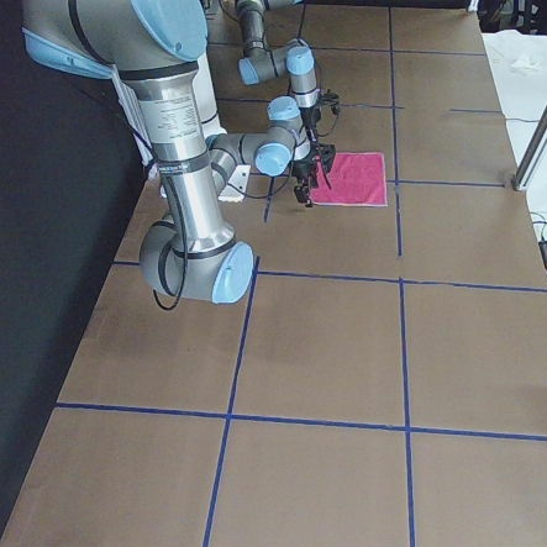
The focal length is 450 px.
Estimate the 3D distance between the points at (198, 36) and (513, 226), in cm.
104.8
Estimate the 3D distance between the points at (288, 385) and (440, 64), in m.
1.514
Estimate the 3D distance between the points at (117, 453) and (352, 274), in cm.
71.3
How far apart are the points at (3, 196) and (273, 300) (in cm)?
63.0
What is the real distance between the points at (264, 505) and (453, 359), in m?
0.545
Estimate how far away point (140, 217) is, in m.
1.358
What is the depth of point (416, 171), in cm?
149.5
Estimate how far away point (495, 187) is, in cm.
144.9
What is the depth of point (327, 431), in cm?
100.3
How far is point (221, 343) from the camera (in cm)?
112.5
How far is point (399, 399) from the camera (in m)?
1.044
